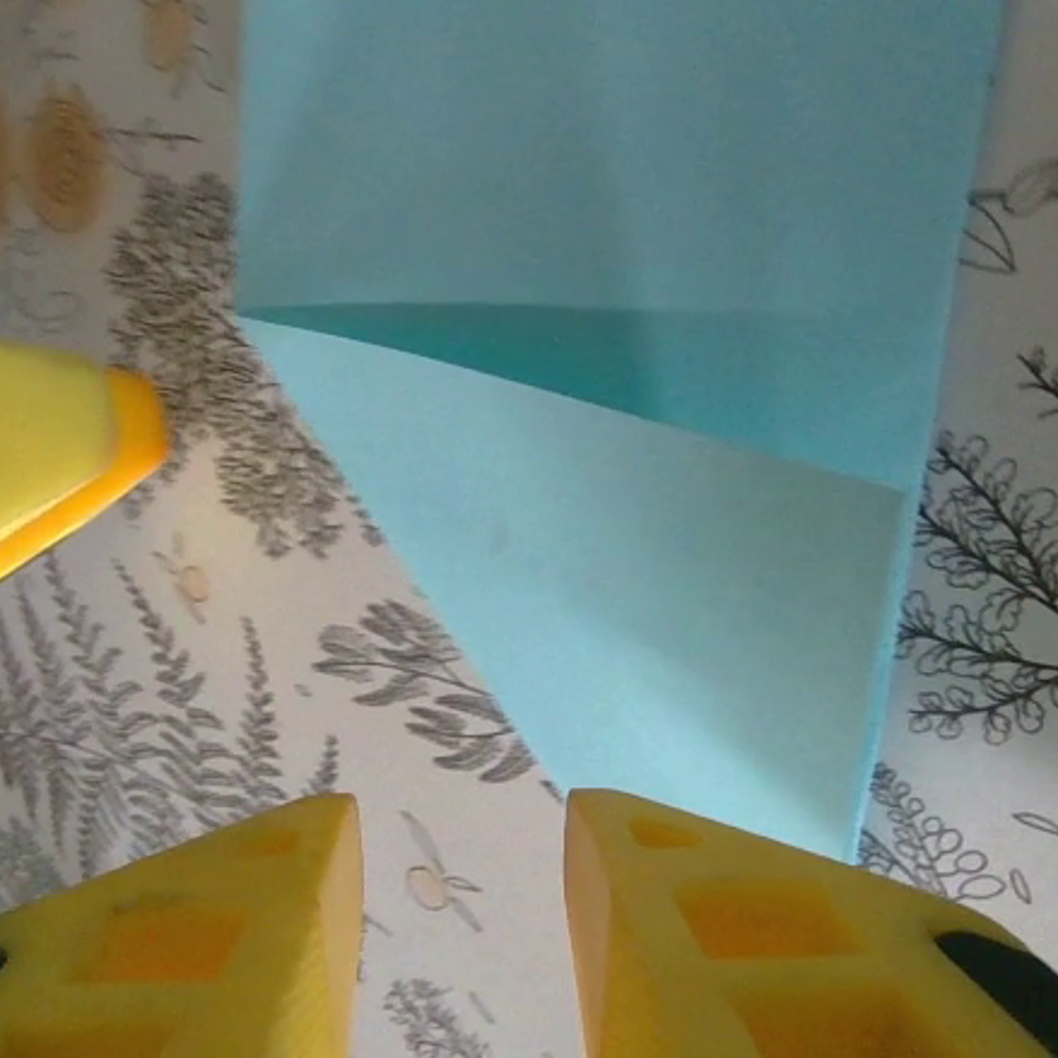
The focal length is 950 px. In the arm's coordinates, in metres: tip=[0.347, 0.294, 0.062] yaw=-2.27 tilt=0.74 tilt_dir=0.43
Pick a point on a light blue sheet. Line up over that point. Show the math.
Light blue sheet: pixel (625, 155)
Where the gripper would land: (663, 705)
Offset right in the picture ≈ -0.005 m
Offset up in the picture ≈ 0.071 m
Picture right, in the arm's axes = (cos(yaw), sin(yaw)) = (cos(-2.27), sin(-2.27)) = (-0.644, -0.765)
Picture up, in the arm's axes = (-sin(yaw), cos(yaw)) = (0.765, -0.644)
Move = offset right * picture right + offset up * picture up = -0.005 * (-0.644, -0.765) + 0.071 * (0.765, -0.644) = (0.058, -0.042) m
Target = tip + move = (0.347, 0.294) + (0.058, -0.042) = (0.405, 0.252) m
Length of the move = sqrt(0.058^2 + (-0.042)^2) = 0.072 m
Lined up already (within 0.02 m)? 0.072 >= 0.02, so no
